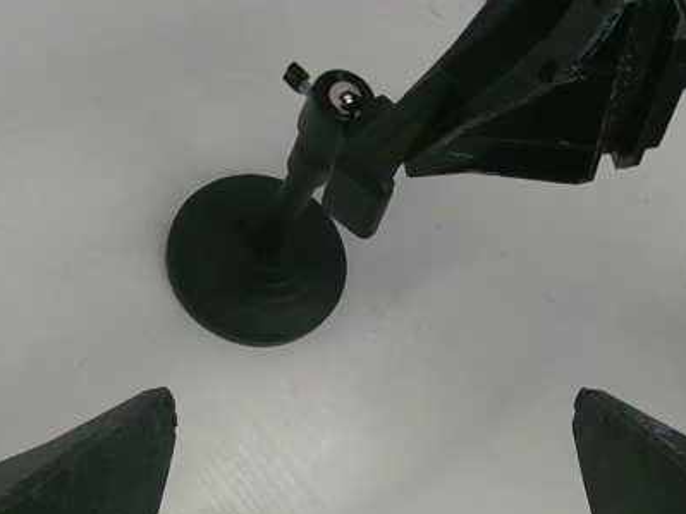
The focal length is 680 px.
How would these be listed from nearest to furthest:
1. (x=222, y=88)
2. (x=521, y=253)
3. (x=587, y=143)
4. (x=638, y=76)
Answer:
(x=638, y=76) < (x=587, y=143) < (x=222, y=88) < (x=521, y=253)

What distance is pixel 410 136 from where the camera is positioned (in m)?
0.266

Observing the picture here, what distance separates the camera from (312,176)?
0.314m

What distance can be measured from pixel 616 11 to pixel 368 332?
0.268 metres

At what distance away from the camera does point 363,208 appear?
26.0 cm

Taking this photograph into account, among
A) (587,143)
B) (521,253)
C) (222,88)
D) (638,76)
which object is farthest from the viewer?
(521,253)

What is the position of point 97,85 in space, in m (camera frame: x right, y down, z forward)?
(-0.154, -0.107, 0.445)

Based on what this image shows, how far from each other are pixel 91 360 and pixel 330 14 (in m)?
0.317

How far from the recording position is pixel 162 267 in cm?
41.0

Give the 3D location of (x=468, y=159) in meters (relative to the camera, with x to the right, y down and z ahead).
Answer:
(0.054, -0.041, 0.291)

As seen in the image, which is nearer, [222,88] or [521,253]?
[222,88]

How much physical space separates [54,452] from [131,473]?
0.022 m

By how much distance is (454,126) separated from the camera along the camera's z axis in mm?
284

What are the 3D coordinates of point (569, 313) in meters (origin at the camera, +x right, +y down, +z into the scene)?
(0.171, 0.043, 0.499)

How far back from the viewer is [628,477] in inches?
4.35

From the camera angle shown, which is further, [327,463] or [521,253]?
[521,253]

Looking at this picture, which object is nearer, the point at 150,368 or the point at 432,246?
the point at 150,368

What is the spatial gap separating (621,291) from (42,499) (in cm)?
50.8

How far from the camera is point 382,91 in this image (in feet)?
1.713

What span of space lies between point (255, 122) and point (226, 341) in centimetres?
15.7

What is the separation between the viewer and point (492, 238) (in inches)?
19.78

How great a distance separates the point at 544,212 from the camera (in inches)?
20.86
